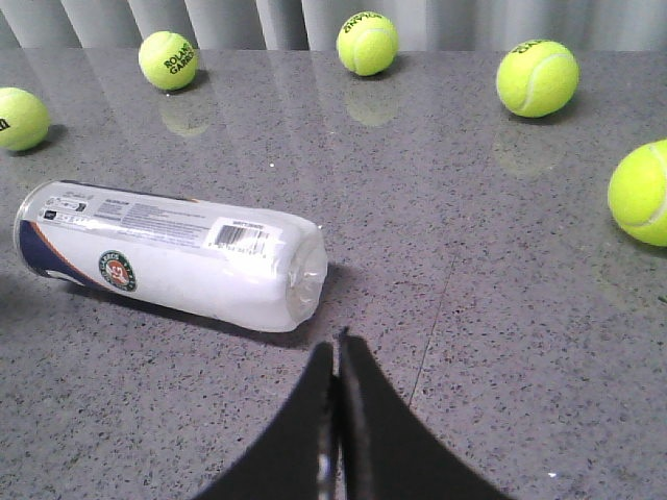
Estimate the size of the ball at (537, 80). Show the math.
Real size ~ 6.2 cm
Edges: (537, 40), (537, 117)
Size in pixels = 117 - 40 = 77 px
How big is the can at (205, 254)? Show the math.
Real size ~ 20.5 cm
Edges: (19, 208), (322, 284)
Size in pixels = sqrt((322 - 19)**2 + (284 - 208)**2) = 312 px
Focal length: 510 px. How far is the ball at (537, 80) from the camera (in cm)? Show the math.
Distance from the camera = focal length * real size / size in pixels = 510 * 6.2 / 77 = 41.1 cm
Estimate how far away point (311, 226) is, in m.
0.30
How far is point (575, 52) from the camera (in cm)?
54.6
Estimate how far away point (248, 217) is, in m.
0.30
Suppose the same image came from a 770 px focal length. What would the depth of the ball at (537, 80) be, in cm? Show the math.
Distance from the camera = focal length * real size / size in pixels = 770 * 6.2 / 77 = 62.0 cm
